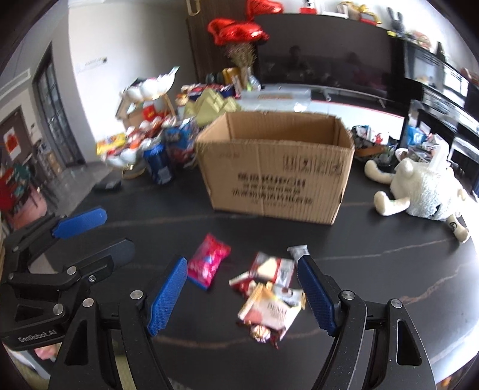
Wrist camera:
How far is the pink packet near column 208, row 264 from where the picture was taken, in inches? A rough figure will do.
The depth is 10 inches.

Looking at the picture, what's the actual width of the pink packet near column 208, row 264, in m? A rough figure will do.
Best guess: 0.04 metres.

